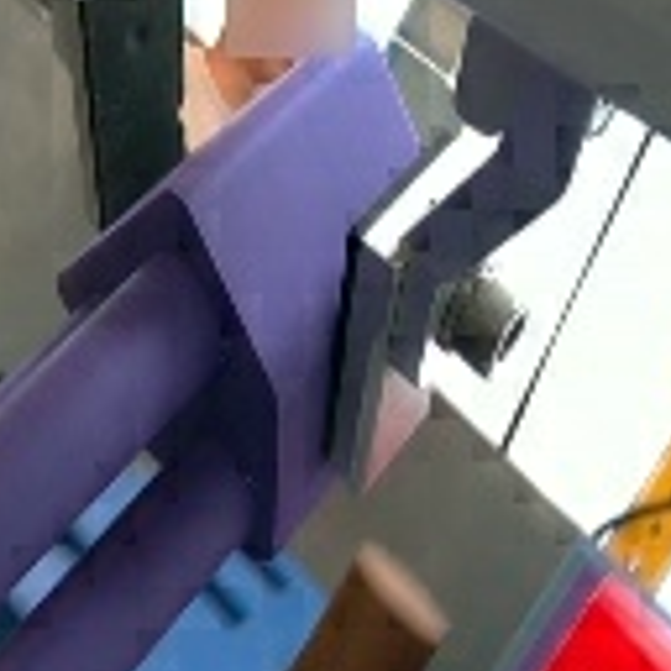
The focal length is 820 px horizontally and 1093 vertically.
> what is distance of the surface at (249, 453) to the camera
Approx. 121 millimeters
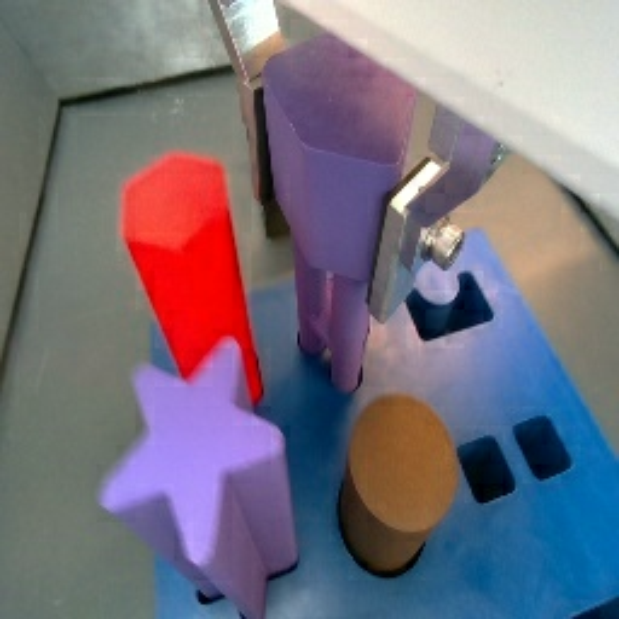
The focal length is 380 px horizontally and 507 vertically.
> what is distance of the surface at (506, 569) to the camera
Approx. 168 millimeters
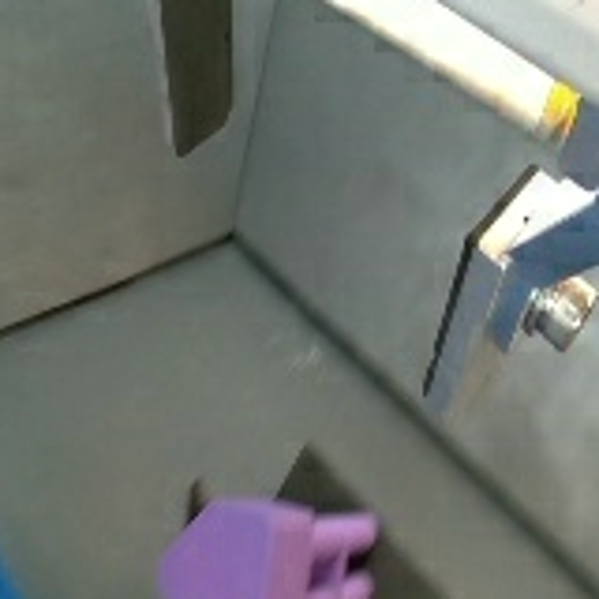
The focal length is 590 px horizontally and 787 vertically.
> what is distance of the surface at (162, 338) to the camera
Approx. 466 millimeters
